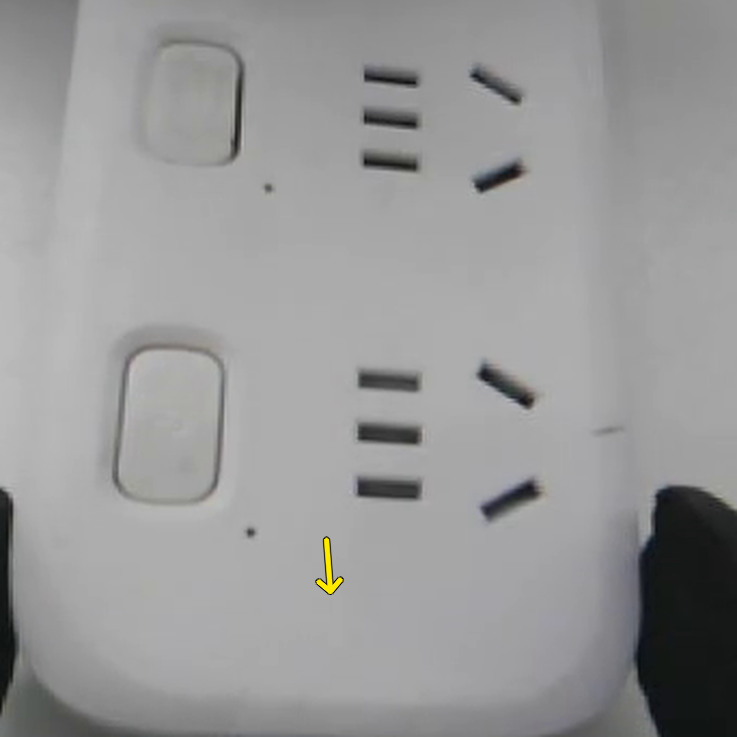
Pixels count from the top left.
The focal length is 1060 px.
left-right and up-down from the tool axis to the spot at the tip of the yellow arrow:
left by 1 millimeter, then up by 7 millimeters
